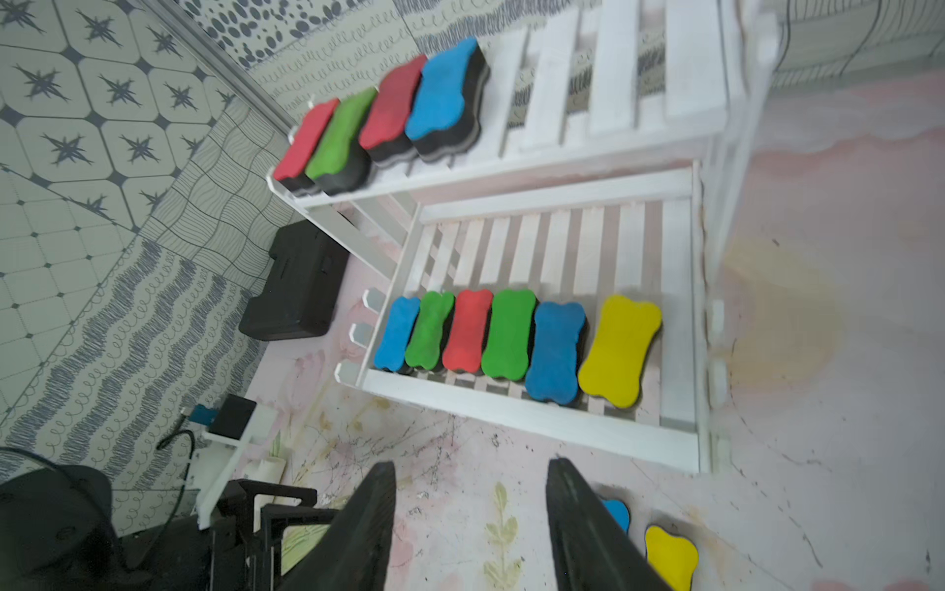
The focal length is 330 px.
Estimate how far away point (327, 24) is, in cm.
51.8
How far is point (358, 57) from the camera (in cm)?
55.4
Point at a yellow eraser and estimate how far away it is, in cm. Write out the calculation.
Location: (619, 350)
Opposite edges: (605, 398), (635, 301)
Apparent size = √((635 - 605)² + (398 - 301)²) = 102 px
Actual size ≈ 6.6 cm
Depth = focal length × actual size / apparent size = 330 × 6.6 / 102 = 21.4 cm
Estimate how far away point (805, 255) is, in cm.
32.7
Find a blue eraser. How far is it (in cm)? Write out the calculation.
Location: (554, 353)
Opposite edges: (549, 400), (561, 304)
Apparent size = √((561 - 549)² + (400 - 304)²) = 97 px
Actual size ≈ 6.8 cm
Depth = focal length × actual size / apparent size = 330 × 6.8 / 97 = 23.1 cm
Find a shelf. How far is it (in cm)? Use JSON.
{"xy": [677, 316], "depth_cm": 23.4}
